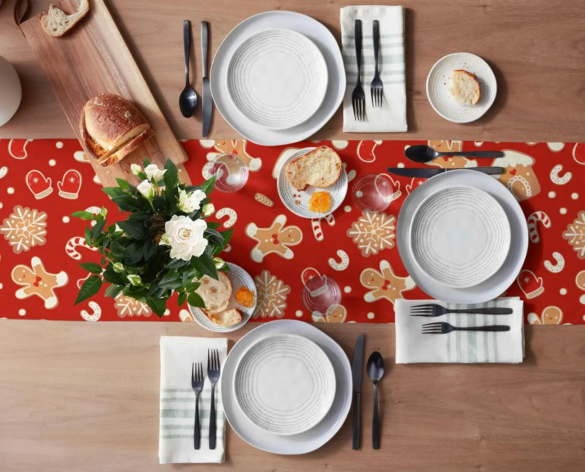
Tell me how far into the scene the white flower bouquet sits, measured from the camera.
~122 cm
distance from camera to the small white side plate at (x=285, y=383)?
~143 cm
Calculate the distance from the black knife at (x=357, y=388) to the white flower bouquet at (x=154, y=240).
~53 cm
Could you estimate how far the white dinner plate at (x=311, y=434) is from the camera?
~143 cm
